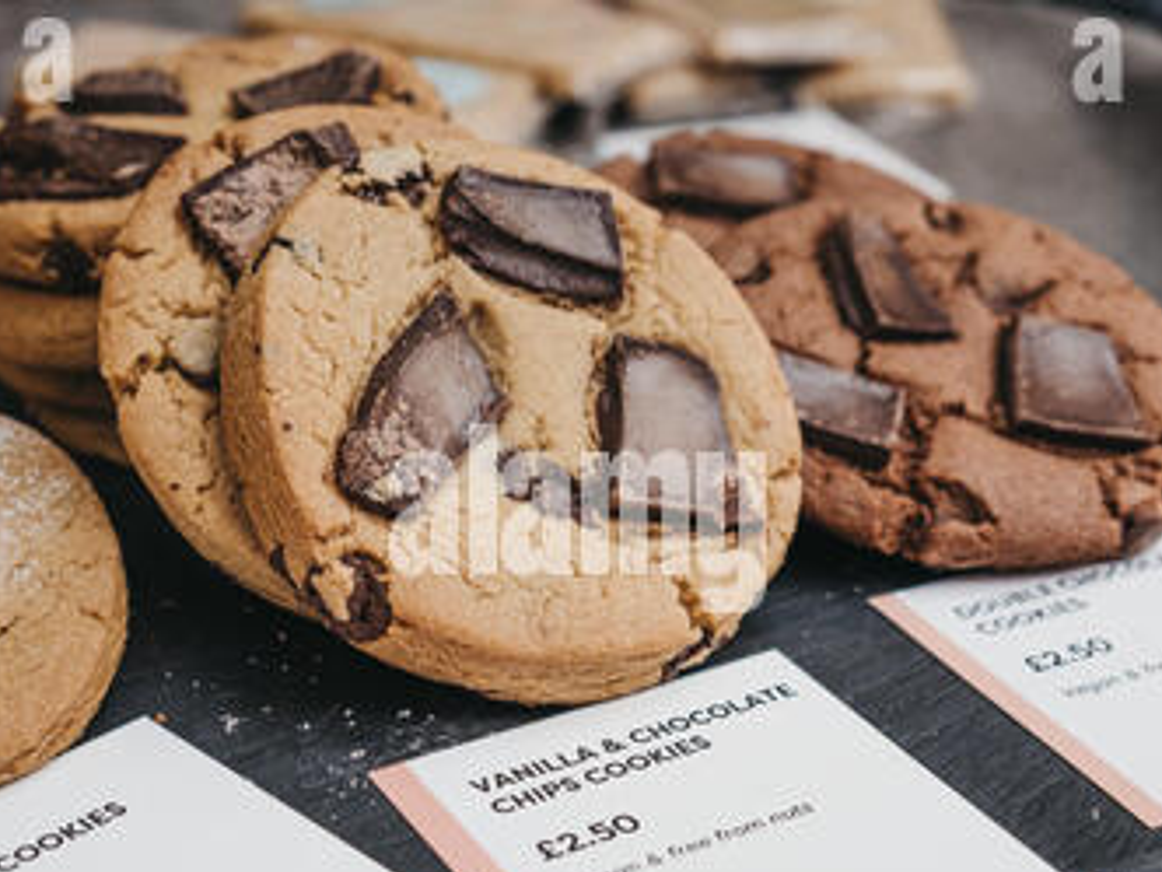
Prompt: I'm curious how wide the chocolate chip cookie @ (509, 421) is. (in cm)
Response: 9.1 cm

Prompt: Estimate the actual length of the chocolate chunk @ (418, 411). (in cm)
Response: 3.1 cm

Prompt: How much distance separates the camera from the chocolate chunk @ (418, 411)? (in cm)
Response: 34.5 cm

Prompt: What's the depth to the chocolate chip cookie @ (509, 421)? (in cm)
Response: 35.5 cm

